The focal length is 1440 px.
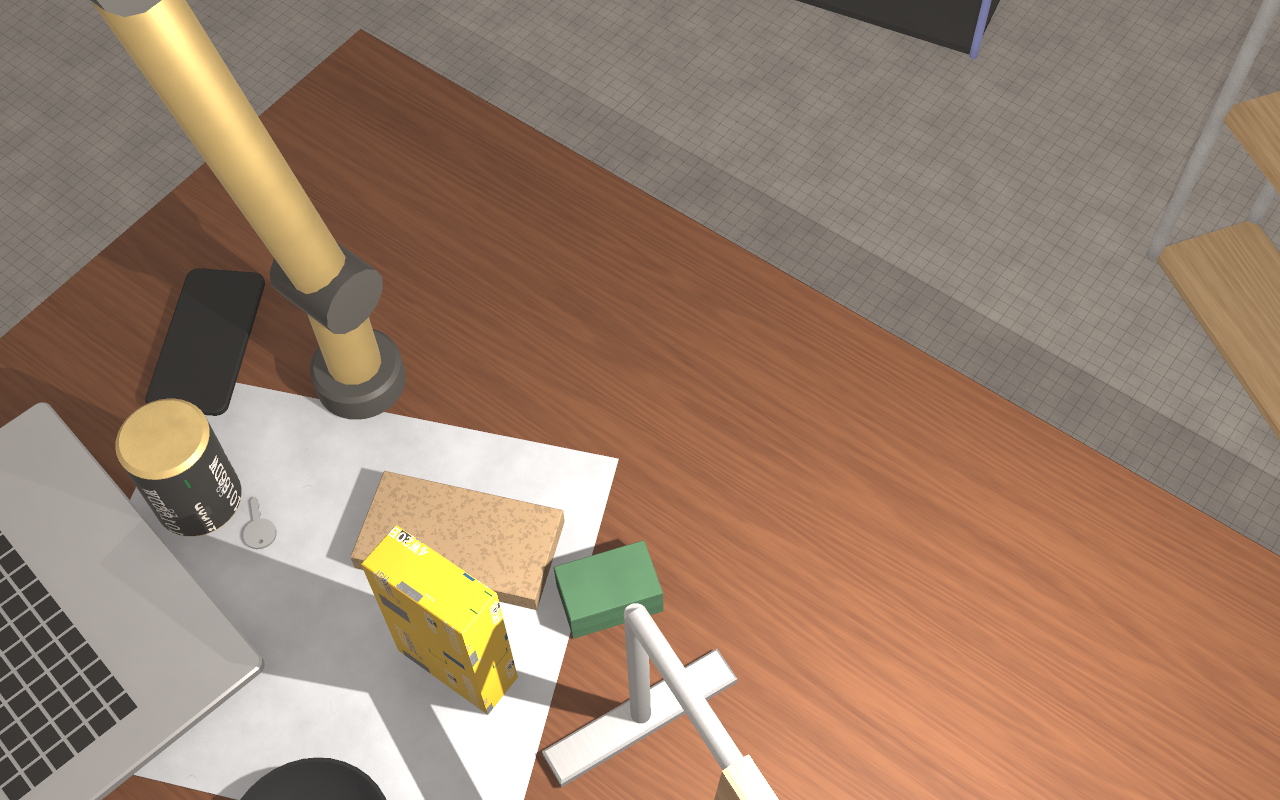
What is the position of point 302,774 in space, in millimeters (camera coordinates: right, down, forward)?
(-256, 284, 1095)

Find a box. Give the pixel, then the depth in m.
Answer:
(442, 618), 0.999 m

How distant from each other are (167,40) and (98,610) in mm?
524

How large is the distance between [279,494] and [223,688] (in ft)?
0.589

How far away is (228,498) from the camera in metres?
1.207

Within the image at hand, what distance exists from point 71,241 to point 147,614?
1.315 metres

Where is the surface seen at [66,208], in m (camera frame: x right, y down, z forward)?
(-0.930, -0.310, 2.342)

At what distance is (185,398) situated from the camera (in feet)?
4.207

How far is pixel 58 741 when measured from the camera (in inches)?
43.98

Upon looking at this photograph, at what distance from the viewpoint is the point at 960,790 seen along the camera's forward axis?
1098mm

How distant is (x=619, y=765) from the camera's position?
111.3 centimetres

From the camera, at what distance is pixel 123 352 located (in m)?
1.320

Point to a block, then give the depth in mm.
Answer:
(607, 588), 1147 mm

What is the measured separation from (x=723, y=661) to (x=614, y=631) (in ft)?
0.305

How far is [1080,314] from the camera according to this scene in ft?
7.213

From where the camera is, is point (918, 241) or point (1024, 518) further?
point (918, 241)

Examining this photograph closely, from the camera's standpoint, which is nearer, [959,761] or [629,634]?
[629,634]

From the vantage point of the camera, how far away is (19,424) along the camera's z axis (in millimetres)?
1267
